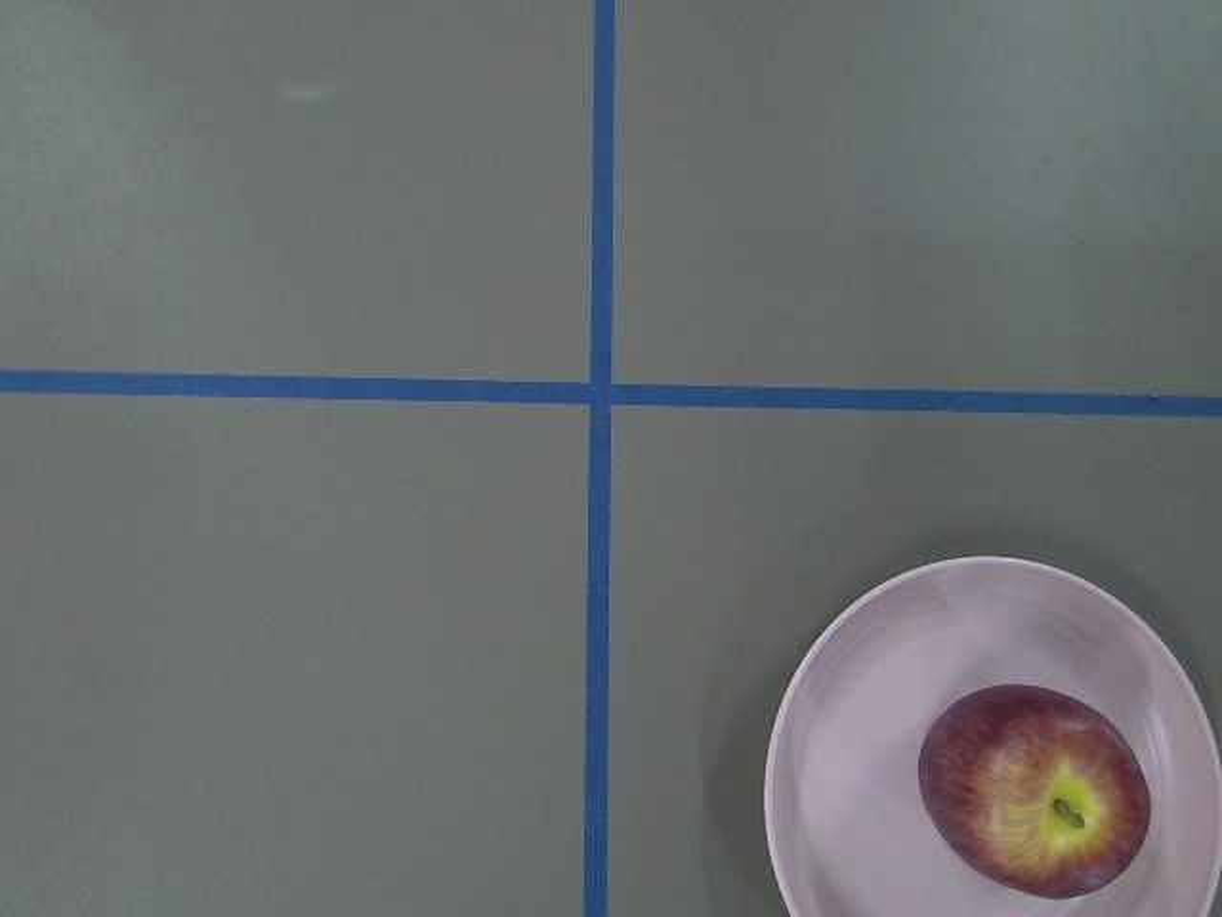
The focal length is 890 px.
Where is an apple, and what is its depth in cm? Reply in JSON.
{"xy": [1033, 784], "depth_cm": 32.8}
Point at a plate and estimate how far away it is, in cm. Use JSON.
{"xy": [951, 629], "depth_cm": 40.1}
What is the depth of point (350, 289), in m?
0.408
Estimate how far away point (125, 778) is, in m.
0.372
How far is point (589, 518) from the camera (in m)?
0.402
